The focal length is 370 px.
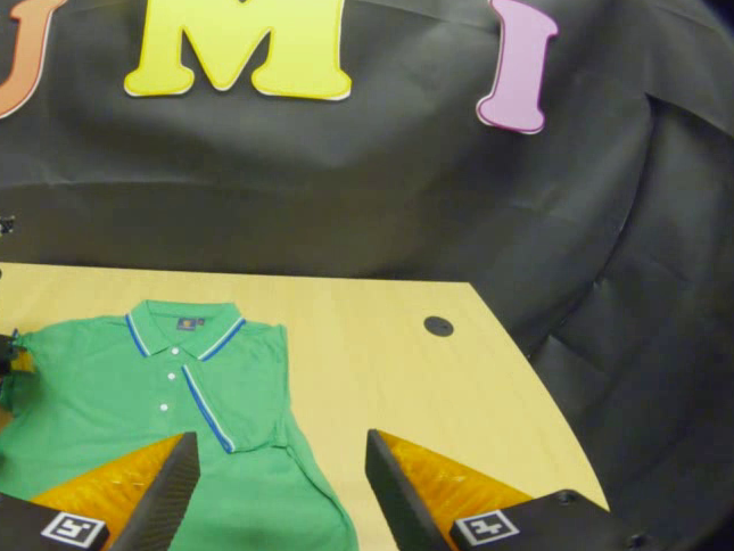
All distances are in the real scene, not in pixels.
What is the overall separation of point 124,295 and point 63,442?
0.330 meters

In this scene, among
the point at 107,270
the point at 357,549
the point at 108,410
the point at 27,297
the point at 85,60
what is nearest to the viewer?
the point at 357,549

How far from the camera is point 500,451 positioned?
40.1 cm

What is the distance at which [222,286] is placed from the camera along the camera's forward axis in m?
0.605

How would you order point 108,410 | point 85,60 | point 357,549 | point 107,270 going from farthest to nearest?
1. point 107,270
2. point 85,60
3. point 108,410
4. point 357,549

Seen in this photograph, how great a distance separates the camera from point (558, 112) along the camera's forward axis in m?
0.582

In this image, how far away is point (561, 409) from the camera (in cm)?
88.0

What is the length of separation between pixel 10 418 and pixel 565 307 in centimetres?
115.1

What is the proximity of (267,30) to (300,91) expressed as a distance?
0.128 meters

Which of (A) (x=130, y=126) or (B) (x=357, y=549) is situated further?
(A) (x=130, y=126)

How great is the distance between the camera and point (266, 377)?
43.9 centimetres

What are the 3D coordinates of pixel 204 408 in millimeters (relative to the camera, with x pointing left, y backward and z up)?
(179, -365, -175)

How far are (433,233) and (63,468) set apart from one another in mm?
710

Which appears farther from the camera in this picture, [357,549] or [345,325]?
[345,325]

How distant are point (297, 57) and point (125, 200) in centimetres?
39.0

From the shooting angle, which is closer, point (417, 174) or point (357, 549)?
point (357, 549)

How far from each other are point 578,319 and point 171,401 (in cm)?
95.4

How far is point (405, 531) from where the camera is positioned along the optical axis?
0.089m

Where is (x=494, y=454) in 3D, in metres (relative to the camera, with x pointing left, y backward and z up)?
(-0.177, -0.394, -0.249)

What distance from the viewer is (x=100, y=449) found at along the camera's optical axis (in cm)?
26.5

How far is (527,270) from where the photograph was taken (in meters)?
0.798

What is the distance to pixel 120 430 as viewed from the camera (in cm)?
29.9

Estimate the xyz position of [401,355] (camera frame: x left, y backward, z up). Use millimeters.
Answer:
(-55, -540, -135)
